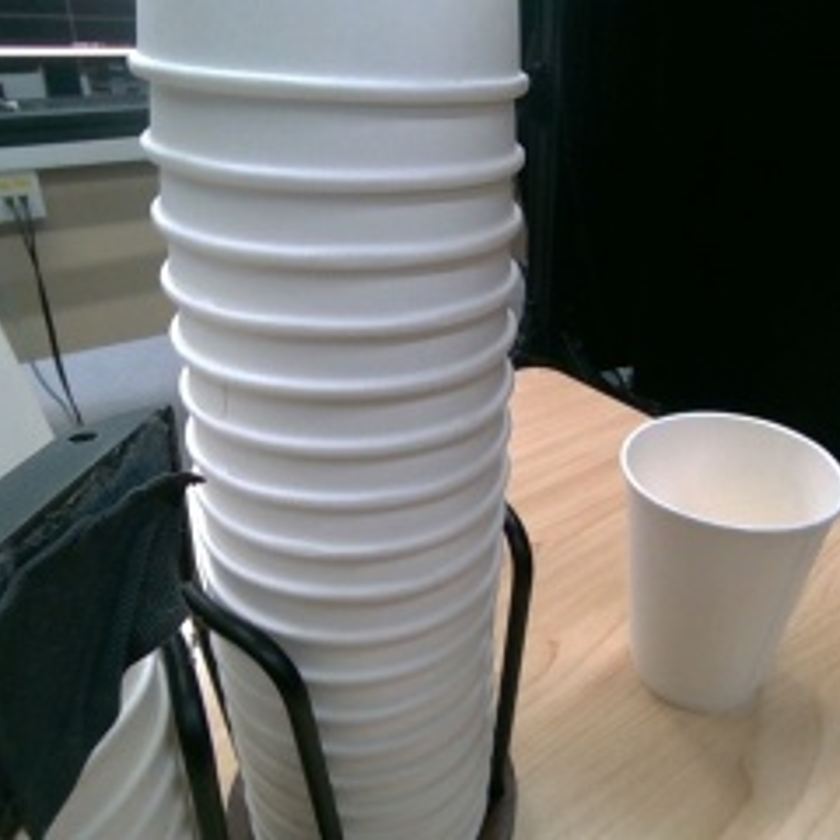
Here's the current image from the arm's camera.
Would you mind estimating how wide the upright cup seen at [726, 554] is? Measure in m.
Best guess: 0.069 m.

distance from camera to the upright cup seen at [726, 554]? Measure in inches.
It's about 10.9 in away.

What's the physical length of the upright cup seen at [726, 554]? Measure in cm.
Looks like 12.8 cm.

